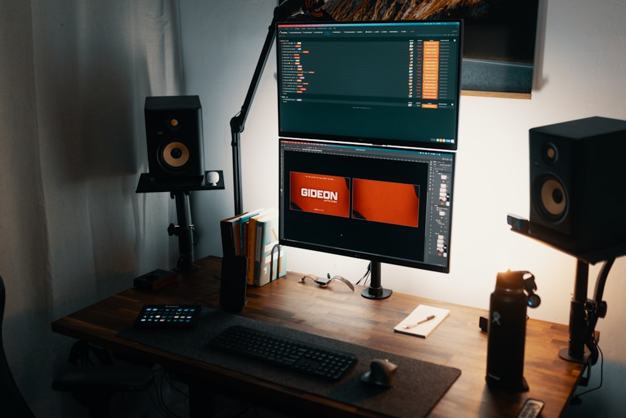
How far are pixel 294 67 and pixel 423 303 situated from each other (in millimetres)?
834

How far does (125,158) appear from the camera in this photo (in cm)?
231

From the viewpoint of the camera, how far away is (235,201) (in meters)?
2.17

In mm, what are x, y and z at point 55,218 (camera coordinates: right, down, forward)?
(-845, 30, 2078)

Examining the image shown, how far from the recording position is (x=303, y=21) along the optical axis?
190 centimetres

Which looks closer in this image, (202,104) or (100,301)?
(100,301)

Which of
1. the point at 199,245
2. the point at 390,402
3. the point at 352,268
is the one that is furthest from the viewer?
the point at 199,245

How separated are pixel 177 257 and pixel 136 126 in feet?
1.91

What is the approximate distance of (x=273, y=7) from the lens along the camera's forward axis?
7.36 feet

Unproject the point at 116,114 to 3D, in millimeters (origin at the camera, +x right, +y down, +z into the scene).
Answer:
(-703, -338, 2262)

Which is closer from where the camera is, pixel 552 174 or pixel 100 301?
pixel 552 174

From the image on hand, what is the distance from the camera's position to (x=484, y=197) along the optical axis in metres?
1.96

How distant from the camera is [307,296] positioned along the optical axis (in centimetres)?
201

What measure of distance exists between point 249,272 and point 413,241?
57 cm

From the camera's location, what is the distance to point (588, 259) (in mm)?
1378

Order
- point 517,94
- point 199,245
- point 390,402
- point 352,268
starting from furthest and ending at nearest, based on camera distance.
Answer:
point 199,245
point 352,268
point 517,94
point 390,402

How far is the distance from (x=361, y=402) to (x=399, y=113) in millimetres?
830

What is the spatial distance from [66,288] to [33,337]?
0.61 feet

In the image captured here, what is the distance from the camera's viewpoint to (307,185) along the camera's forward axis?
199 cm

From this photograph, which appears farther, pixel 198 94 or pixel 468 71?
pixel 198 94

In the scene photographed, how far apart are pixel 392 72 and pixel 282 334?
2.62 feet

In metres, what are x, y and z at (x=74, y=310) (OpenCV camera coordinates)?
(-0.82, 0.35, 2.19)

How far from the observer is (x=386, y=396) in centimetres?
142
